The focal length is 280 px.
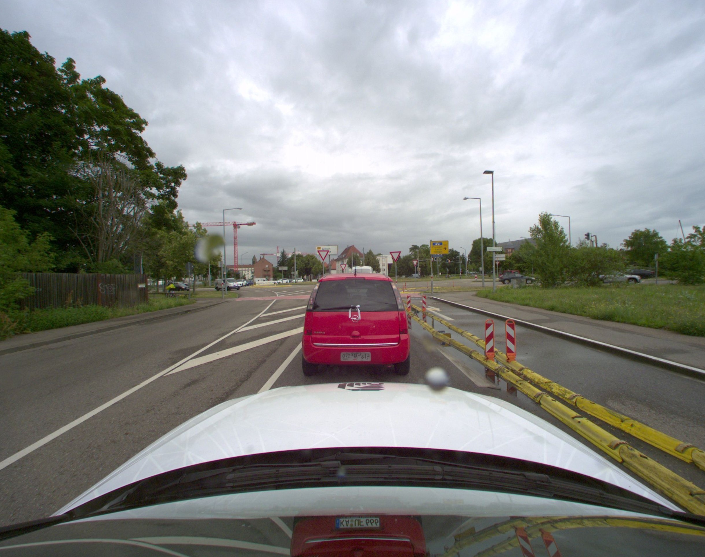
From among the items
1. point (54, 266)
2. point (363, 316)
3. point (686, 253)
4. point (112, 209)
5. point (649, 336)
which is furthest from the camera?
point (686, 253)

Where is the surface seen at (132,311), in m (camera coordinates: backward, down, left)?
(-14.73, 1.66, 11.32)

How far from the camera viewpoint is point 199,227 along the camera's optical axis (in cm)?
3538

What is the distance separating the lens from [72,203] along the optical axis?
532 inches

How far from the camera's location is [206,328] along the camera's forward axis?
9551 mm

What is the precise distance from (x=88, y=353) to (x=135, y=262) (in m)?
12.7

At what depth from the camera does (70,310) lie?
11.2 metres

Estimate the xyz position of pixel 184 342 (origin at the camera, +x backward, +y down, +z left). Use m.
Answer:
(-7.38, 1.64, 4.34)

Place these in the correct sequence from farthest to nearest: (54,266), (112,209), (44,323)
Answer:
(112,209) → (54,266) → (44,323)

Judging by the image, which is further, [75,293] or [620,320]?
[75,293]

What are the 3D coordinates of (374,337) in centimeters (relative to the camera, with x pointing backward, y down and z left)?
(-397, 82, -32)

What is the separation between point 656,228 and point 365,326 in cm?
9794

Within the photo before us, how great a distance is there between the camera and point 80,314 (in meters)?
11.4

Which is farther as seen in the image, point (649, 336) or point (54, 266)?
point (54, 266)

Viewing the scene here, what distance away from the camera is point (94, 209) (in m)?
14.5

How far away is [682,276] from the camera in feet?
66.0

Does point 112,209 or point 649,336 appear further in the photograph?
point 112,209

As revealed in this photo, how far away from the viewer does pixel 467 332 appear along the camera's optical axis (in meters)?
7.20

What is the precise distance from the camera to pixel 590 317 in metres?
8.55

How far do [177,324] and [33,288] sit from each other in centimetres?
413

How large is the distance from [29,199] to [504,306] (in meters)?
22.8

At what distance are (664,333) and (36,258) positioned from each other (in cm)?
1970

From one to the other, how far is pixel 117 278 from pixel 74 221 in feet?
21.9
